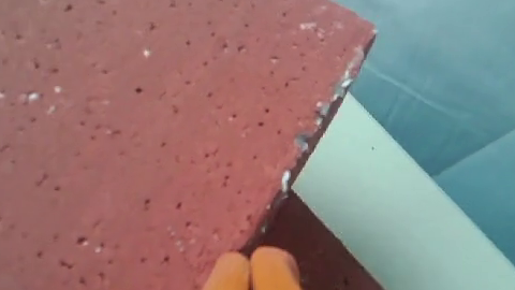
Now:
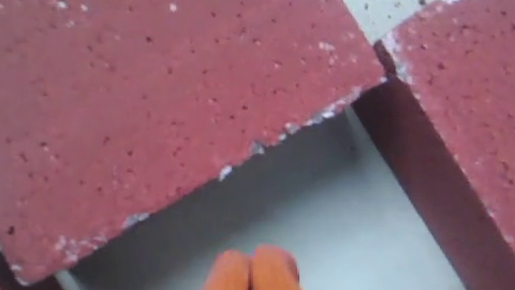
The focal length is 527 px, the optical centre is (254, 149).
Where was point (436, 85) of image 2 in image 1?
out of view
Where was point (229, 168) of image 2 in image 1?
moved
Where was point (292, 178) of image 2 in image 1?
out of view
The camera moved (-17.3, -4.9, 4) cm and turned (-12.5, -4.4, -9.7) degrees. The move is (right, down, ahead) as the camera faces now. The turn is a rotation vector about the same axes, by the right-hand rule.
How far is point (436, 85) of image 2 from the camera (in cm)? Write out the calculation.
In image 1: out of view, so can't triangulate
Depth by eye ~ 16.0 cm
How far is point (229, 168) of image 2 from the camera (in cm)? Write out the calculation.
In image 1: it moved, so can't triangulate
Depth by eye ~ 15.0 cm
